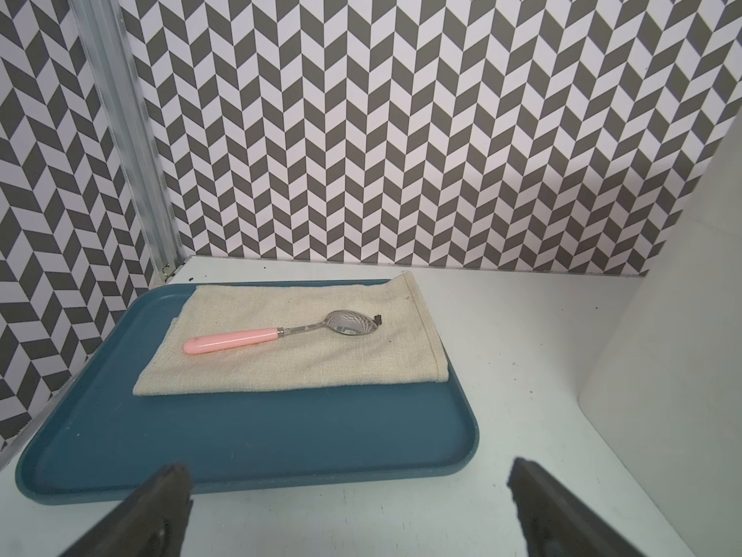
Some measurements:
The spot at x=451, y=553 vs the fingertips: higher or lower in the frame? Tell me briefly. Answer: In the frame, the spot at x=451, y=553 appears lower than the fingertips.
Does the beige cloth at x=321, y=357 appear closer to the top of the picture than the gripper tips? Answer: Yes.
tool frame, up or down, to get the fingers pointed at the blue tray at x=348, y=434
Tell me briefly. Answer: Shift down.
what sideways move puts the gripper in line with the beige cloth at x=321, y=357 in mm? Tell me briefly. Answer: Around 10 mm left.
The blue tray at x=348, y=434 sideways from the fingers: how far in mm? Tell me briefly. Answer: Probably 11 mm right.
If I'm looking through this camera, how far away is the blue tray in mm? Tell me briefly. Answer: I'd say 250 mm.
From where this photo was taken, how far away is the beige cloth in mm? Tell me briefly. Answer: Close to 295 mm.
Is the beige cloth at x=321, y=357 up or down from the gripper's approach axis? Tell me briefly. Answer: Move down.
